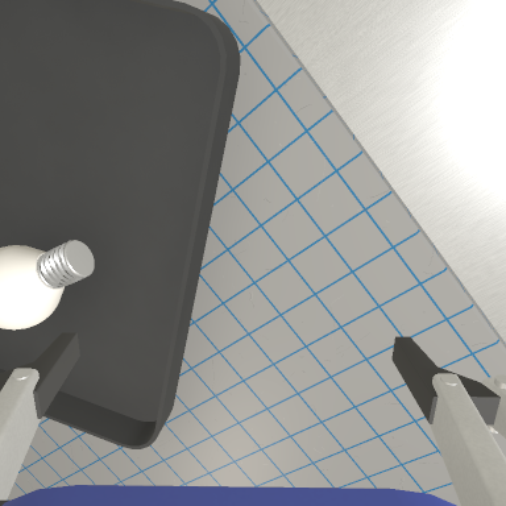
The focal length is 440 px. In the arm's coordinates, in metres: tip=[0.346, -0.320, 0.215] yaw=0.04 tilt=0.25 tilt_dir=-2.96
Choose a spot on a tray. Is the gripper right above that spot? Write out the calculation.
Tray: at (65, 165)
Going straight down, the gripper lands at: (292, 224)
Error right in the image: about -0.153 m
Error up in the image: about 0.027 m
Image right, in the arm's axes = (cos(yaw), sin(yaw)) = (cos(0.04), sin(0.04)) = (0.999, 0.040)
Image up, in the arm's axes = (-sin(yaw), cos(yaw)) = (-0.040, 0.999)
Move = error right * image right + error up * image up = -0.153 * (0.999, 0.040) + 0.027 * (-0.040, 0.999) = (-0.154, 0.021) m
New position = tip + move = (0.346, -0.320) + (-0.154, 0.021) = (0.192, -0.299) m
Distance to move = sqrt((-0.154)^2 + 0.021^2) = 0.155 m
Lined up (within 0.02 m)? 0.155 >= 0.02, so no
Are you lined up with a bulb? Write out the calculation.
Bulb: at (25, 282)
Going straight down, the gripper lands at: (292, 224)
Error right in the image: about -0.160 m
Error up in the image: about -0.039 m
Image right, in the arm's axes = (cos(yaw), sin(yaw)) = (cos(0.04), sin(0.04)) = (0.999, 0.040)
Image up, in the arm's axes = (-sin(yaw), cos(yaw)) = (-0.040, 0.999)
Move = error right * image right + error up * image up = -0.160 * (0.999, 0.040) + (-0.039) * (-0.040, 0.999) = (-0.158, -0.045) m
New position = tip + move = (0.346, -0.320) + (-0.158, -0.045) = (0.188, -0.365) m
Distance to move = sqrt((-0.158)^2 + (-0.045)^2) = 0.164 m
Lined up (within 0.02 m)? 0.164 >= 0.02, so no
